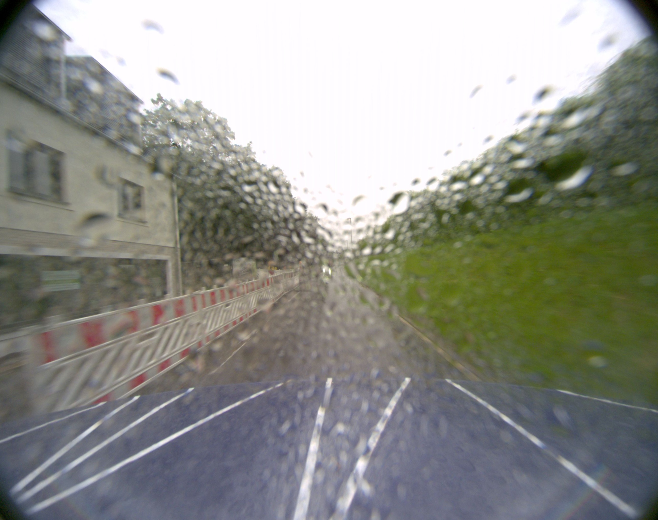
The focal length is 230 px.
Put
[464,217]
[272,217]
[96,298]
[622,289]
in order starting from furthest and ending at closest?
1. [272,217]
2. [96,298]
3. [464,217]
4. [622,289]

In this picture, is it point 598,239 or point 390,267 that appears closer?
point 598,239

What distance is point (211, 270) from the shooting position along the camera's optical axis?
19307 millimetres

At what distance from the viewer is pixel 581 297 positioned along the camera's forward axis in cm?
324

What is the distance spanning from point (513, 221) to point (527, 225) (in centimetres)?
85

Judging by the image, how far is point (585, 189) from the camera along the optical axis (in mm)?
5466

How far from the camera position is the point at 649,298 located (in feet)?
8.50

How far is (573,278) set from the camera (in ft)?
11.6

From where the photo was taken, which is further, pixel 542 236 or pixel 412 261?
pixel 412 261

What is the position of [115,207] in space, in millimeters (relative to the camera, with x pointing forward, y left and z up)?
(7308, 6808, 1749)

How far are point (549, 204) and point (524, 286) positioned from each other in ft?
12.4

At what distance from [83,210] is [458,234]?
13215mm

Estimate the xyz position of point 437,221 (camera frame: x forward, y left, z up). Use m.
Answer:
(12.29, -5.68, 2.17)

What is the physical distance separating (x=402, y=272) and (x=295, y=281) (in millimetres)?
5828

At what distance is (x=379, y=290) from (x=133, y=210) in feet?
33.3

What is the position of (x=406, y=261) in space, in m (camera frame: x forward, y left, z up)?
(12.08, -3.96, 0.03)

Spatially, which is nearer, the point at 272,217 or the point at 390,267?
the point at 390,267

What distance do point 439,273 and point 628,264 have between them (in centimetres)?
435

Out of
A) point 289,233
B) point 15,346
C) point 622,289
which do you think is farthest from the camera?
point 289,233

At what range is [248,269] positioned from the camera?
1633 cm

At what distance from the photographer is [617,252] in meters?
3.34

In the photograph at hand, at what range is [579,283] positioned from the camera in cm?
345

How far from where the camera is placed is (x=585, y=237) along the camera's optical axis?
13.7ft
